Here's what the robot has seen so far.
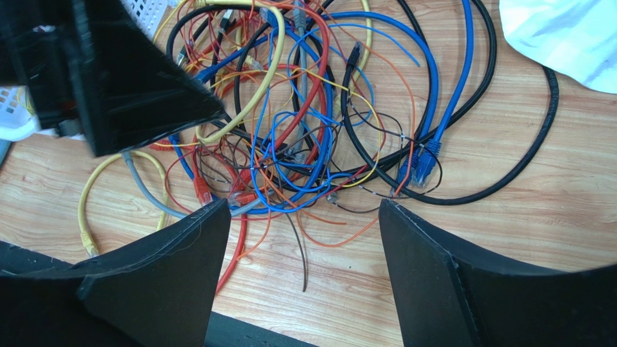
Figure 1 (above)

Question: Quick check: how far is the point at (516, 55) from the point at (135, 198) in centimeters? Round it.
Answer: 45 cm.

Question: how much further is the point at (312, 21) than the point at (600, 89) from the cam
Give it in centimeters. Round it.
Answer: 11 cm.

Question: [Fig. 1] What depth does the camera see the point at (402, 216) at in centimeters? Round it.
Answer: 12 cm.

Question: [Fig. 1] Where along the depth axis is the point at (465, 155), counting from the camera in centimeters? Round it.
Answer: 29 cm.

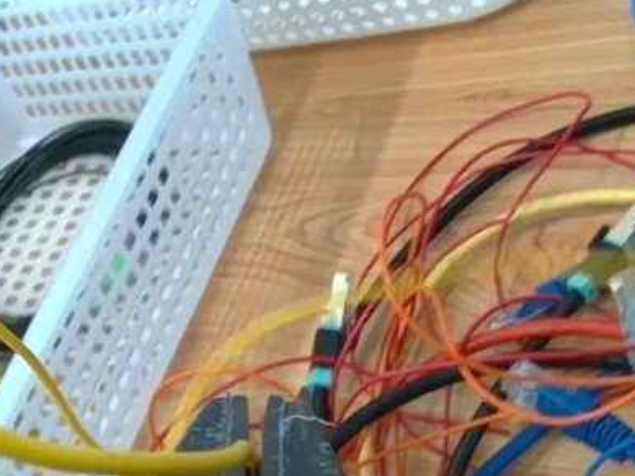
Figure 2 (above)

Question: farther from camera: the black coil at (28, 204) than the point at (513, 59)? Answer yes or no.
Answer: Yes.

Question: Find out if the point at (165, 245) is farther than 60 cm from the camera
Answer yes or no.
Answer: No.

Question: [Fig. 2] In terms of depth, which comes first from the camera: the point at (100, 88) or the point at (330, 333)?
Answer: The point at (330, 333).

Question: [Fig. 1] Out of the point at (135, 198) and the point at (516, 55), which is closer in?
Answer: The point at (516, 55).

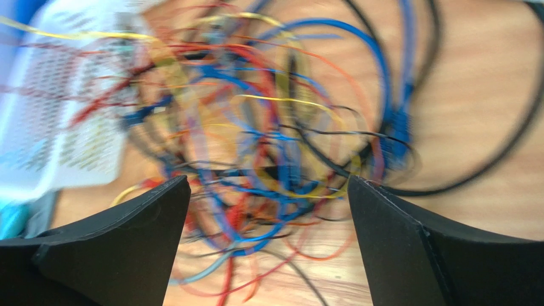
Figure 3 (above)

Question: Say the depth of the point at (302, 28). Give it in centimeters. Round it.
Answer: 31 cm.

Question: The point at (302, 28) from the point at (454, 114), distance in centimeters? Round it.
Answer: 19 cm.

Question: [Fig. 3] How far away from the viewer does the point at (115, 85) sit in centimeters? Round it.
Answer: 42 cm.

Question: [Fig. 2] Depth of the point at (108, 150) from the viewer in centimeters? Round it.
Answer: 56 cm.

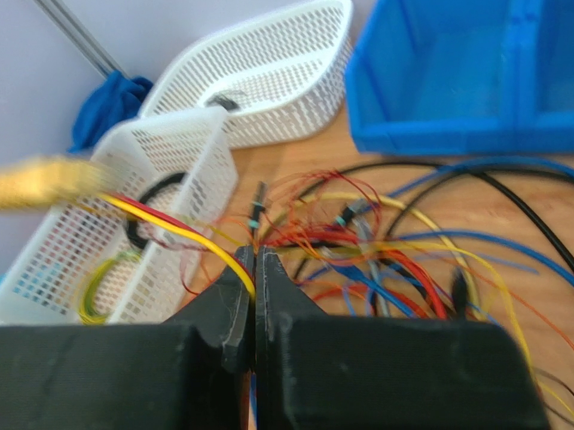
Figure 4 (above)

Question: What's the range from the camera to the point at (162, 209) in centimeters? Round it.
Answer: 59 cm.

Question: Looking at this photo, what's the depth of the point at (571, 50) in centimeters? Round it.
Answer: 43 cm.

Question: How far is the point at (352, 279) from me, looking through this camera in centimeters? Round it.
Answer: 38 cm.

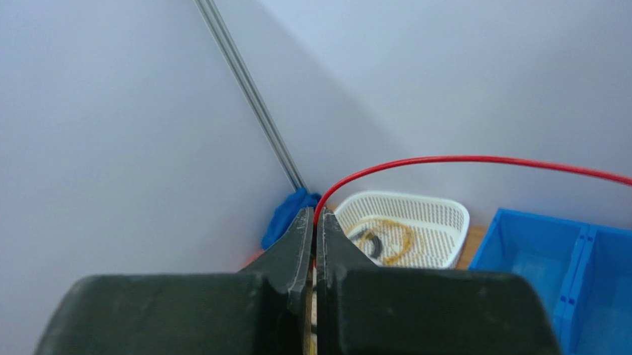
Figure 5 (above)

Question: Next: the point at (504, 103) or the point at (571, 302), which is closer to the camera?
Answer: The point at (571, 302).

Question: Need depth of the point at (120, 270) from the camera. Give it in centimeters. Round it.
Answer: 73 cm.

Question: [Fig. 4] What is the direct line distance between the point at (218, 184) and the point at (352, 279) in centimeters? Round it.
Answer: 22 cm.

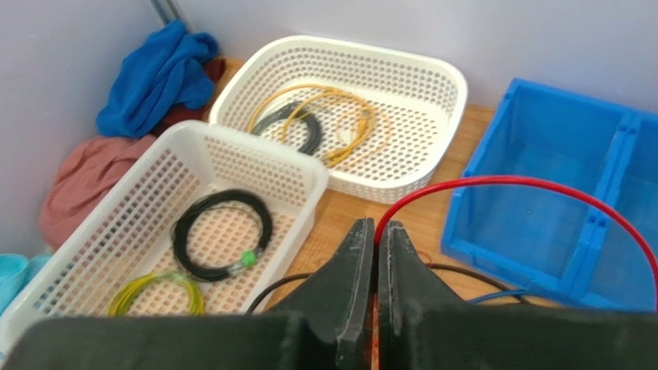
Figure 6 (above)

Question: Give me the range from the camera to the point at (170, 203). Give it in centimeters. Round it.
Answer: 70 cm.

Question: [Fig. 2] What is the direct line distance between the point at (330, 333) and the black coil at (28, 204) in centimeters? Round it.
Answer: 24 cm.

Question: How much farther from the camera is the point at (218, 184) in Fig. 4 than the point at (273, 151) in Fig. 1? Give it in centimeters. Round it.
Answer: 20 cm.

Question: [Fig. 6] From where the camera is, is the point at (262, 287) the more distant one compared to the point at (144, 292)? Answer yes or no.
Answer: No.

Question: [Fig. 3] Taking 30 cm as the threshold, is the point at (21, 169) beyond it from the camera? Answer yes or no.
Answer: Yes.

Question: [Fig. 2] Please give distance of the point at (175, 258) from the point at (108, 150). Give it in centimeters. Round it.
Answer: 14 cm.

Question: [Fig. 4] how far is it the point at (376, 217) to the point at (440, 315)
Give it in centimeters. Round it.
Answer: 12 cm.

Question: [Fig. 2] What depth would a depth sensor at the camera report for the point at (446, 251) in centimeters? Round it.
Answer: 42 cm.

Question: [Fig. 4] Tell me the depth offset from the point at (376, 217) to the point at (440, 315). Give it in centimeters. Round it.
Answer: -9 cm.

